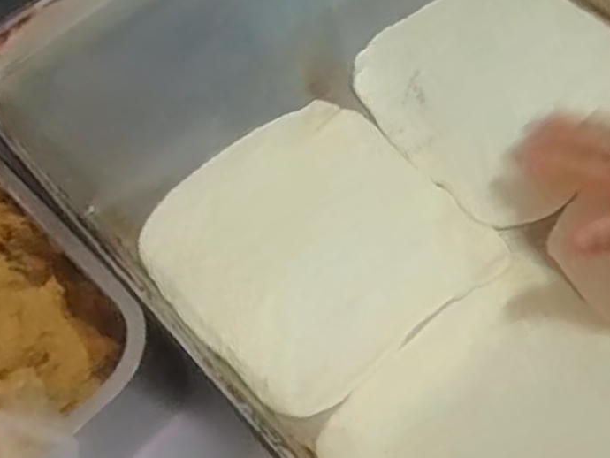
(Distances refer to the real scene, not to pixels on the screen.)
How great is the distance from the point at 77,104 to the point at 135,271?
0.163m

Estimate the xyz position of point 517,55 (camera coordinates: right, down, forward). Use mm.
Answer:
(161, -131, 504)

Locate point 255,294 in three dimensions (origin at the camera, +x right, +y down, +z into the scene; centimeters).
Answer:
(-2.9, 4.4, 45.9)

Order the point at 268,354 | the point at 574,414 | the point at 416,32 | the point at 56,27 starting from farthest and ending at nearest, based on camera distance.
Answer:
the point at 56,27 > the point at 416,32 > the point at 268,354 > the point at 574,414

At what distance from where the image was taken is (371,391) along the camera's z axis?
418 millimetres

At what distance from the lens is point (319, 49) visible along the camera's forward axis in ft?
1.790

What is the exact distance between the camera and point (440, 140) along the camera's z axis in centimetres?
48.5

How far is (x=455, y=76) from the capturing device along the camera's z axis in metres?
0.507

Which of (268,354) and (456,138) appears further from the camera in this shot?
(456,138)

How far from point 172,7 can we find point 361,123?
20.5 centimetres

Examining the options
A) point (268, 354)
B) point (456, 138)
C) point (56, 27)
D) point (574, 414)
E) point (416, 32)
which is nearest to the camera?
point (574, 414)

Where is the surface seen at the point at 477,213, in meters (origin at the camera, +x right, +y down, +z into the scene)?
(0.117, -0.010, 0.448)

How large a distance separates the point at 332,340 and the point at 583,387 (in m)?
0.158

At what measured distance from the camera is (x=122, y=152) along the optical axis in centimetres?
54.1

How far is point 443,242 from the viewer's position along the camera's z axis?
44.6 centimetres

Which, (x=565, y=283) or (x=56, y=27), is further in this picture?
(x=56, y=27)

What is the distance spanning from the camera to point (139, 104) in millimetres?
561

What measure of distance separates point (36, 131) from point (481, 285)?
352 mm

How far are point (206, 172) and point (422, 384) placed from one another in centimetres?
21.3

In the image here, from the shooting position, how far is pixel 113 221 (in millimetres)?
508

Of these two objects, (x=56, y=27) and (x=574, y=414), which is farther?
(x=56, y=27)

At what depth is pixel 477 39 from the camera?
1.705ft

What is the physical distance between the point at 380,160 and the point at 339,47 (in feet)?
0.369
